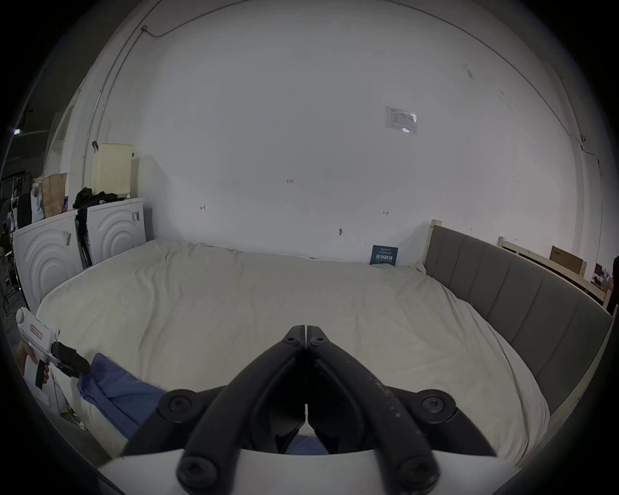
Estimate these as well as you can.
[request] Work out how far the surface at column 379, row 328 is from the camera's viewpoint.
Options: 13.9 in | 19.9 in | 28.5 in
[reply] 19.9 in
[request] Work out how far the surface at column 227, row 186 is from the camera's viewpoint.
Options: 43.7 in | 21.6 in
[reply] 43.7 in
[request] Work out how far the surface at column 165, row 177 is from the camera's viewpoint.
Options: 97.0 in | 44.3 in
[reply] 44.3 in
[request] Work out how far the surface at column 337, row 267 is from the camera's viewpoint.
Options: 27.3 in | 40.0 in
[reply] 40.0 in
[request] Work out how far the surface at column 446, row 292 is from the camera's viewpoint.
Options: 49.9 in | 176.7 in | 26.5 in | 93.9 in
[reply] 26.5 in
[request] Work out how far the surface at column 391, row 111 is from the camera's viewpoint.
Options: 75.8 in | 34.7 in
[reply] 34.7 in
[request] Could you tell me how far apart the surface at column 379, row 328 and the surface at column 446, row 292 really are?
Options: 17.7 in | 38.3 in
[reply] 17.7 in
